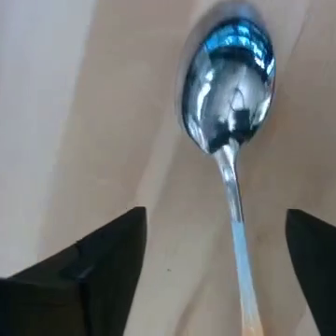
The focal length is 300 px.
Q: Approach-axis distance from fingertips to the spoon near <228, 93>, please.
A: The fingertips would draw level with the spoon near <228, 93> after a forward move of 0.7 in.
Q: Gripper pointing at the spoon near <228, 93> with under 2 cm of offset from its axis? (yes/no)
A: No
